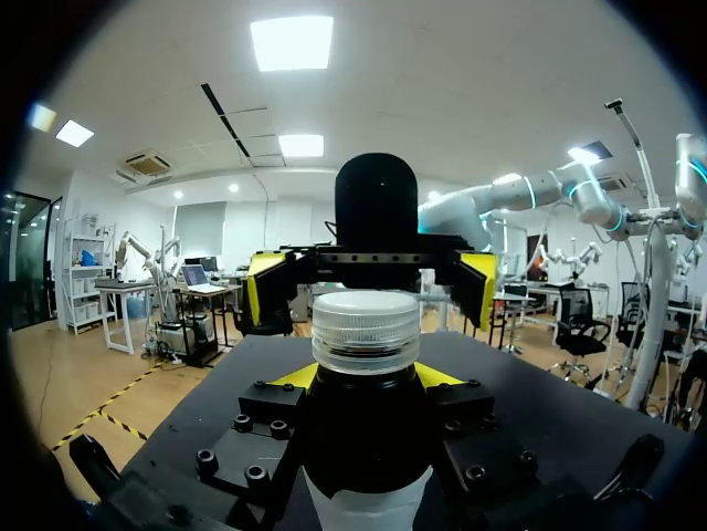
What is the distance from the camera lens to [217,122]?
1.809 m

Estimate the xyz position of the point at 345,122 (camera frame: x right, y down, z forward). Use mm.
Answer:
(-168, -1586, 2103)

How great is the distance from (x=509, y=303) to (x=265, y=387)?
118.71 inches

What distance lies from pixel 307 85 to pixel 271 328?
89.34 inches

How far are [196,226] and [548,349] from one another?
22.458 feet

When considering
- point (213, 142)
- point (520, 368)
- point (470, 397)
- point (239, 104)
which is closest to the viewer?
point (470, 397)

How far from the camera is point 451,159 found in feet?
9.095

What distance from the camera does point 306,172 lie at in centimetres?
322.5

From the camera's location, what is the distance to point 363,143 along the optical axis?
8.400ft

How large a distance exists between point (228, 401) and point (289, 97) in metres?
2.285

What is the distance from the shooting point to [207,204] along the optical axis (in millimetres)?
4139

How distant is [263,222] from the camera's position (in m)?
4.319

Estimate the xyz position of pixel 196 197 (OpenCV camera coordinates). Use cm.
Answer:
(-354.0, -161.5, 392.6)

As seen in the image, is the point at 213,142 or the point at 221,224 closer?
the point at 213,142

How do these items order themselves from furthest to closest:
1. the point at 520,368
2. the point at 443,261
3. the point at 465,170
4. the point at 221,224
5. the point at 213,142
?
the point at 221,224 > the point at 465,170 > the point at 213,142 > the point at 520,368 > the point at 443,261

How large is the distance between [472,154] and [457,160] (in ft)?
0.915

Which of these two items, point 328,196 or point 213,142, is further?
point 328,196

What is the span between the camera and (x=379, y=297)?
0.319 feet

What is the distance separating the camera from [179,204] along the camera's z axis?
4.083 meters

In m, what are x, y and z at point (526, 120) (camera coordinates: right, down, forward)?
(1.653, -1.528, 1.522)

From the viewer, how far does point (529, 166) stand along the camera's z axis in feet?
7.954

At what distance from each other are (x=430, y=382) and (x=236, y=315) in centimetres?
276.6
